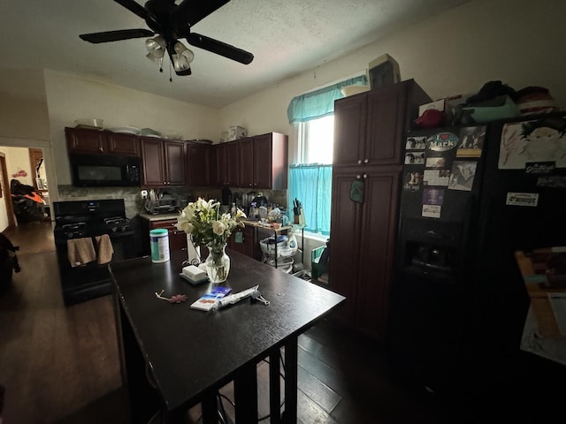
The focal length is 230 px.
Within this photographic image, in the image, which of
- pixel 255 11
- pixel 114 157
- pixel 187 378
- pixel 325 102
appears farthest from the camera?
pixel 114 157

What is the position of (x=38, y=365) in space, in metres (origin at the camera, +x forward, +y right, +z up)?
(1.74, -1.87, -1.17)

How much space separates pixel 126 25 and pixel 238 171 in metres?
2.04

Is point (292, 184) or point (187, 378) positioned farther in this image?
point (292, 184)

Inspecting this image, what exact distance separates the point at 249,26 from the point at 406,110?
1.61 meters

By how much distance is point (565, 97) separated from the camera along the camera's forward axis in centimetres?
150

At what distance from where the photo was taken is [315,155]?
3.00m

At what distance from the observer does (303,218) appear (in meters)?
2.93

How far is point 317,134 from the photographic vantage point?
9.70 feet

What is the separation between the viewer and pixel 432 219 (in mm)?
1418

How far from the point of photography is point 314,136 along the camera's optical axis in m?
3.00

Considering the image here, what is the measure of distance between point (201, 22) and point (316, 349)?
305cm

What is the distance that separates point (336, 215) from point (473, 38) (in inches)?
69.2

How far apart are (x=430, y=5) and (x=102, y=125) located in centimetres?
397

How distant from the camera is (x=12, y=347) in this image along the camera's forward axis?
1.91m

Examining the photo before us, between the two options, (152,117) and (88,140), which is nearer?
(88,140)

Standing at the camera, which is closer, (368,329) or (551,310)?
(551,310)

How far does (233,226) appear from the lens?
1.23m

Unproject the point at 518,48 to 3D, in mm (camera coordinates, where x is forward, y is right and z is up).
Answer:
(1637, 1698, 1182)

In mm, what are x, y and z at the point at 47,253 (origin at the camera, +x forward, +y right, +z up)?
(4289, -4450, -793)

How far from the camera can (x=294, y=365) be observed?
1.13 metres

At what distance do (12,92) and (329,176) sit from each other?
17.3 feet

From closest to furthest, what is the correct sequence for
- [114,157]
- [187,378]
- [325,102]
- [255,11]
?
[187,378], [255,11], [325,102], [114,157]
